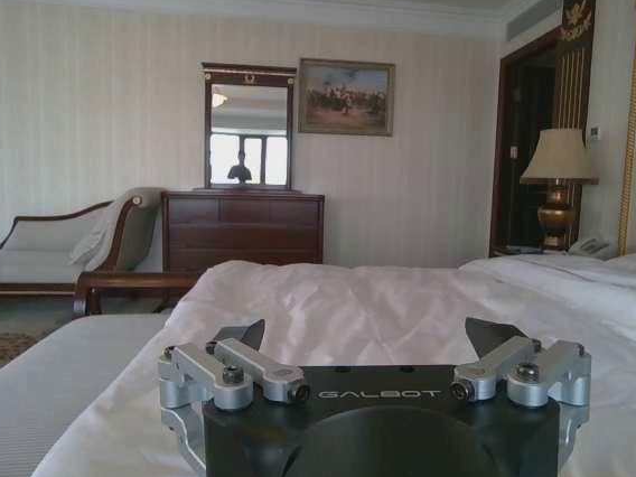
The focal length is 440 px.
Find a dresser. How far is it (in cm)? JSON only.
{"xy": [212, 226], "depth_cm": 316.7}
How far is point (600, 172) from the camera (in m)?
2.643
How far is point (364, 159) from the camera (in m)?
3.785
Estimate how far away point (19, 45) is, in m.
3.300
